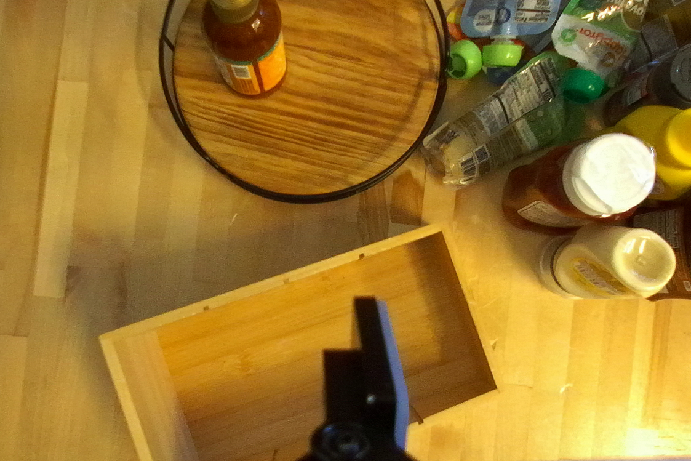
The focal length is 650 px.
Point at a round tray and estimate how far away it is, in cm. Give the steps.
Position in the image: (308, 143)
Edges: (160, 67), (443, 67)
Size in the image = 443 − 160 = 283 px
Physical size ≈ 24.3 cm
Distance = focal length × physical size / size in the image = 650 × 24.3 / 283 = 55.8 cm
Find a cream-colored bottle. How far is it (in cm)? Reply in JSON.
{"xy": [612, 263], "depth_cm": 43.5}
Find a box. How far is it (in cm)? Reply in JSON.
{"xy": [218, 362], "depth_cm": 56.2}
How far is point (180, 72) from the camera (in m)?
0.558
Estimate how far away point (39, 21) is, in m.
0.583
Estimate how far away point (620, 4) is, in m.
0.518
